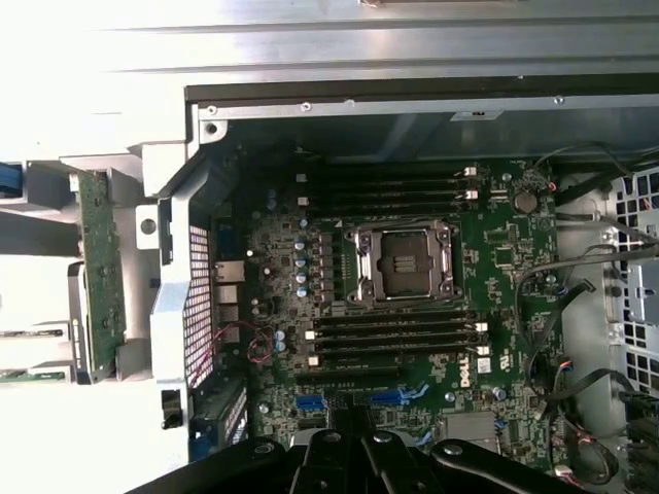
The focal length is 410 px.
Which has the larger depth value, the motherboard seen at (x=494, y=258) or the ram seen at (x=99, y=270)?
The motherboard

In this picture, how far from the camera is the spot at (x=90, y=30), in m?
0.382 m

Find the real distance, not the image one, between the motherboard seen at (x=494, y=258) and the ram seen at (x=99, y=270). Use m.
0.332 m

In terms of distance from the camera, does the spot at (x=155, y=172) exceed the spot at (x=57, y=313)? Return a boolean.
False

